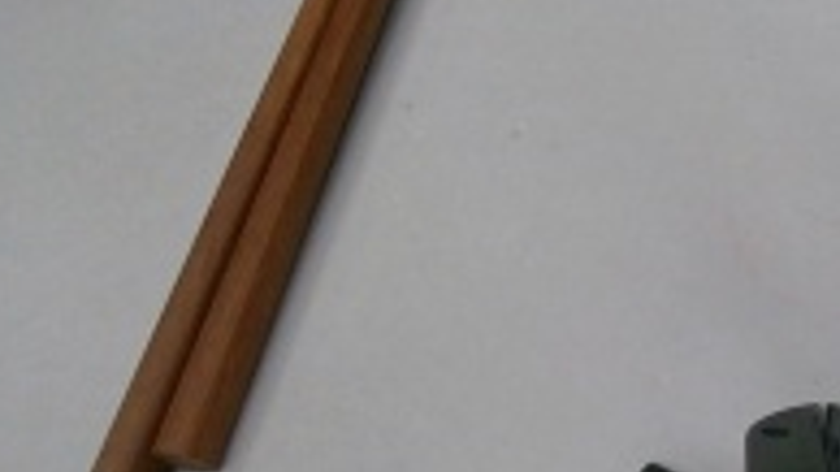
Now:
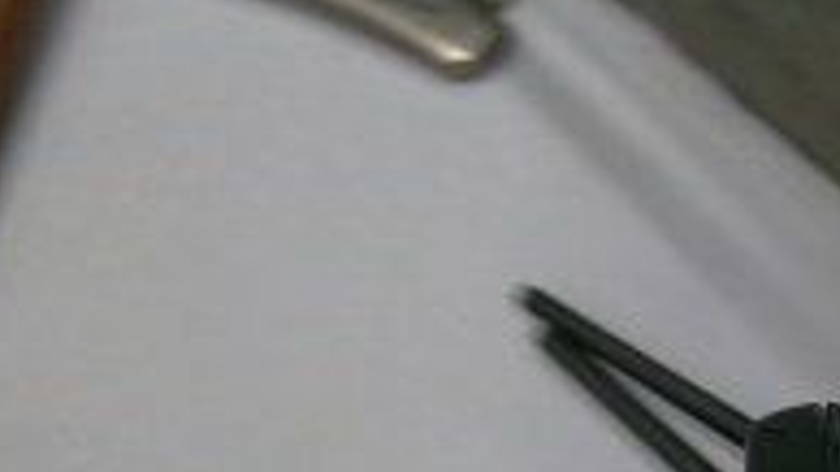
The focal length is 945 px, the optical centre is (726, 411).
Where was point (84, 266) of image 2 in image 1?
[526, 2]
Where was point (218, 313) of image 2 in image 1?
[665, 51]
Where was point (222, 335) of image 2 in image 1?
[671, 70]
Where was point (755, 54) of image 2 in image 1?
out of view
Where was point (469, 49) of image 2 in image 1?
out of view
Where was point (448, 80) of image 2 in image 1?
out of view
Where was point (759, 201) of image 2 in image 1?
out of view
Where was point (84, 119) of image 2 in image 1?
out of view
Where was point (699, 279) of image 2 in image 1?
out of view
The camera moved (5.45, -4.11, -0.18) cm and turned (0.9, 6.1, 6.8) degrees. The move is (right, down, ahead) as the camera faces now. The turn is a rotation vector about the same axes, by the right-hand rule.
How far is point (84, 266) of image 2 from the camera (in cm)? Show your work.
Match in image 1: (526, 2)
Lens distortion: small
Without the rotation = (526, 2) rotated by (-0.9, -6.1, -6.8) degrees = (372, 40)
Shift in x = 372 − 84 = 288 px
Pixels from centre = 372 − 726 = -354 px
Depth = (focal length × move right − pixels from centre × move ahead) / shift = (945 × 5.45 − (-354) × (-0.18)) / 288 = (5150.25 − 63.72) / 288 = 5086.53 / 288 = 17.7 cm
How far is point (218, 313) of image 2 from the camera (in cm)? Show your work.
Match in image 1: (665, 51)
Lens distortion: small
Without the rotation = (665, 51) rotated by (-0.9, -6.1, -6.8) degrees = (522, 78)
Shift in x = 522 − 218 = 304 px
Pixels from centre = 522 − 726 = -204 px
Depth = (focal length × move right − pixels from centre × move ahead) / shift = (945 × 5.45 − (-204) × (-0.18)) / 304 = (5150.25 − 36.72) / 304 = 5113.53 / 304 = 16.8 cm
